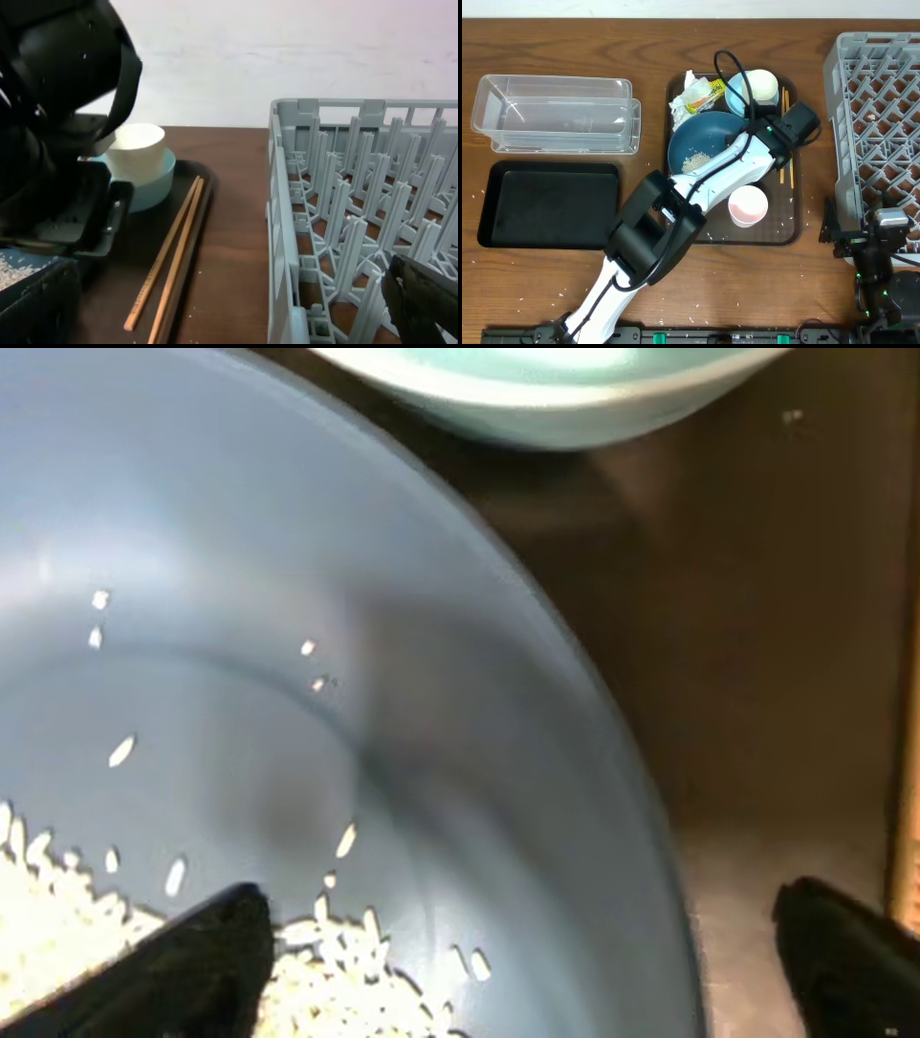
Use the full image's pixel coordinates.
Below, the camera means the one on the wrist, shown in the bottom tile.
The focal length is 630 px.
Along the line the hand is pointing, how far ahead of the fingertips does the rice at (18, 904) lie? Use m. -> 0.021 meters
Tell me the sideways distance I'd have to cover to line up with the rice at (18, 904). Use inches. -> 3.9 inches left
